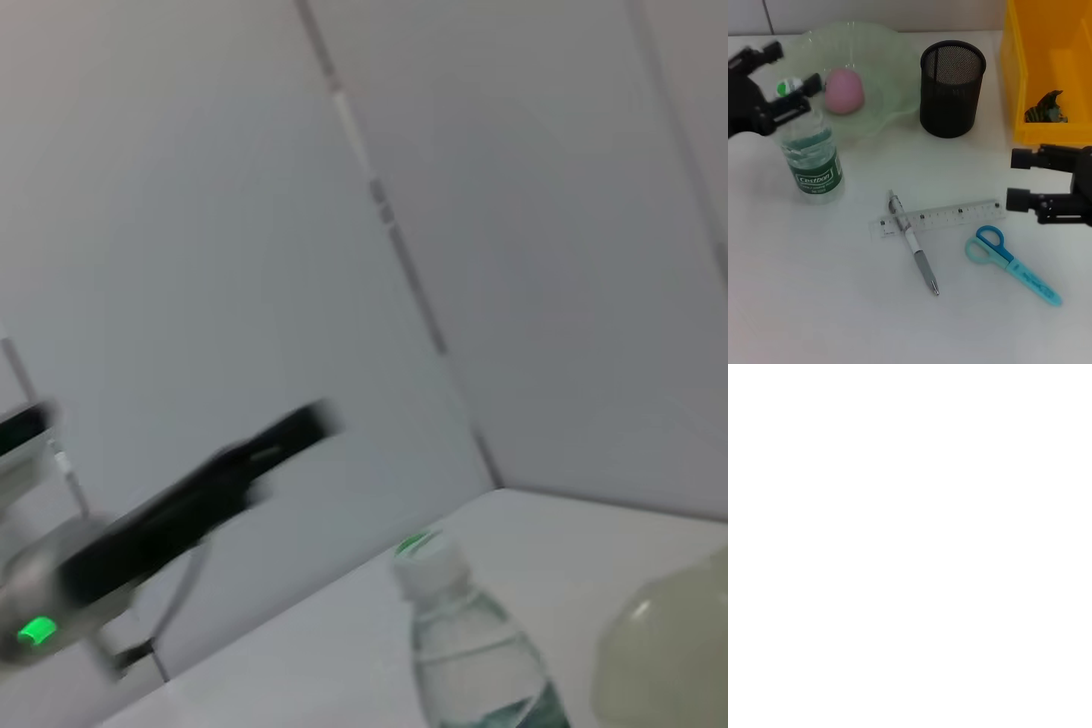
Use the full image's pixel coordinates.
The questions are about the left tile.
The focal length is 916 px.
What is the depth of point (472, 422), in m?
0.997
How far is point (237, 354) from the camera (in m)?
0.918
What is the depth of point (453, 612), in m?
0.405
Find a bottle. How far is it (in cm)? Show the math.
Pixel: (471, 654)
Endpoints: (412, 663), (516, 621)
Apparent size = sqrt((516 - 412)^2 + (663 - 621)^2) = 112 px
Actual size: about 5.1 cm
Depth = focal length * actual size / apparent size = 916 * 5.1 / 112 = 41.7 cm
